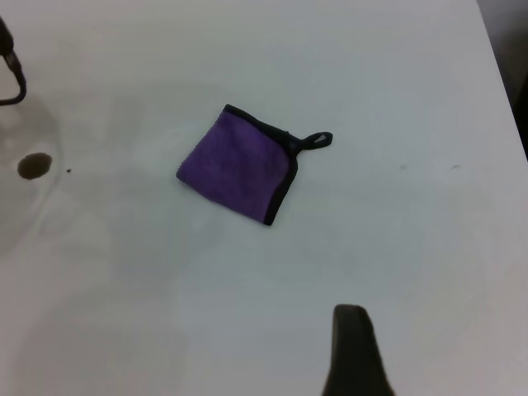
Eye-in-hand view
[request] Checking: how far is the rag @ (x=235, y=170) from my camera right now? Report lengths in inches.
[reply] Approx. 22 inches
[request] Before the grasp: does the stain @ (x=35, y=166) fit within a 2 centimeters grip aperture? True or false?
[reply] False
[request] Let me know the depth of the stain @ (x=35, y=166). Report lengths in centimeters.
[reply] Approx. 55 centimeters
